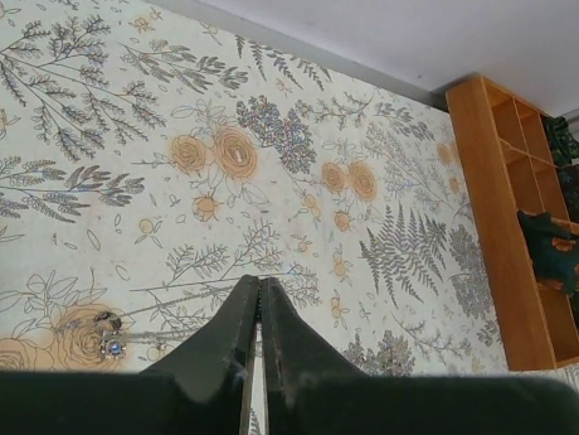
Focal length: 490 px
The spot at pixel (439,361) lies at roughly 18.3 in from the camera.
The spot at pixel (28,141) lies at roughly 10.3 in from the camera.
The spot at pixel (439,361) lies at a distance from the spot at pixel (568,347) of about 8.6 in.
Of the spot at pixel (98,180) and the spot at pixel (309,251), the more remote from the camera is the spot at pixel (309,251).
